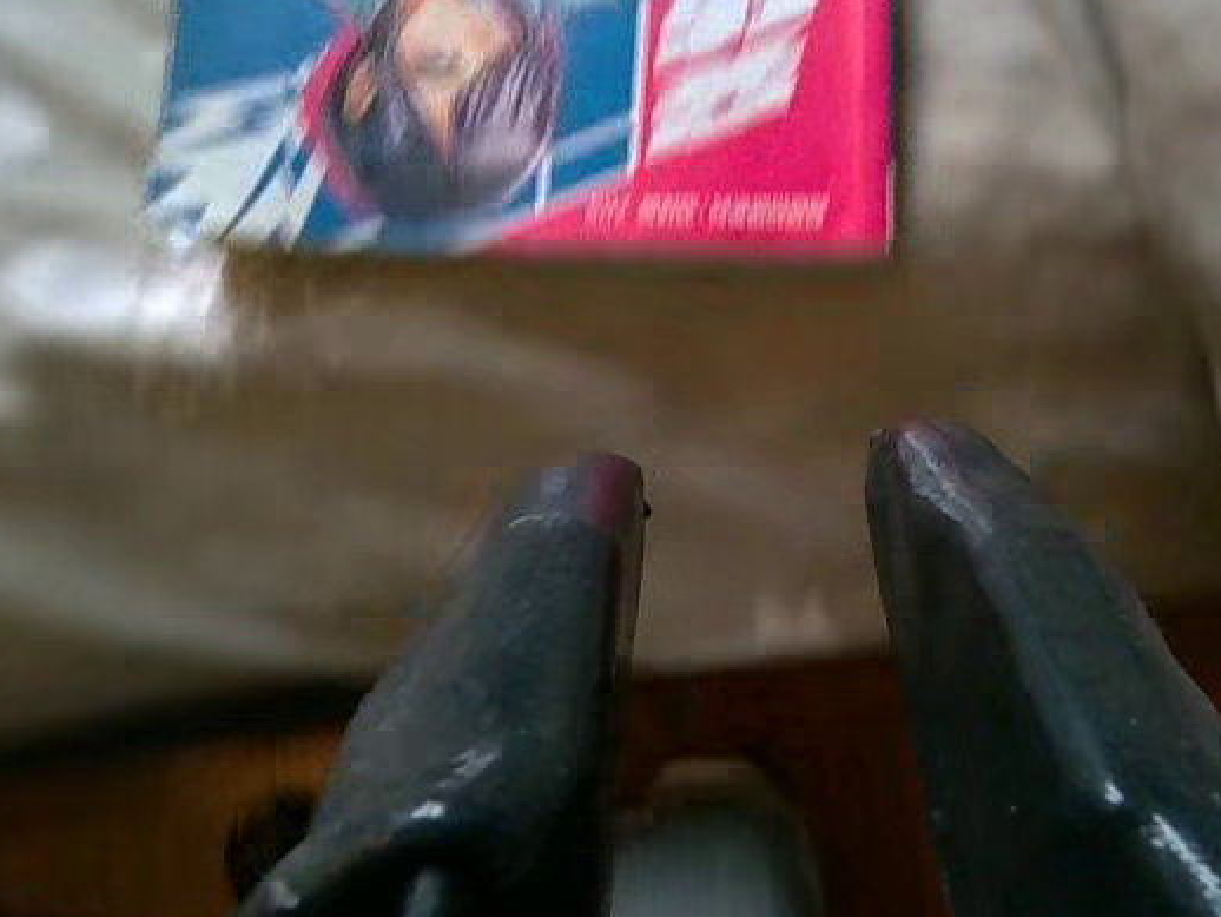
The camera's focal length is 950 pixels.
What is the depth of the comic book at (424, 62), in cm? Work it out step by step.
Physical size ≈ 14.6 cm
Endpoints: (170, 62), (889, 62)
Apparent size = 889 - 170 = 719 px
Distance from the camera = focal length * physical size / apparent size = 950 * 14.6 / 719 = 19.3 cm
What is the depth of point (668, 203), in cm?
18.3
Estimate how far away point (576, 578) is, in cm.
6.7
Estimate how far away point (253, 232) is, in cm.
18.9
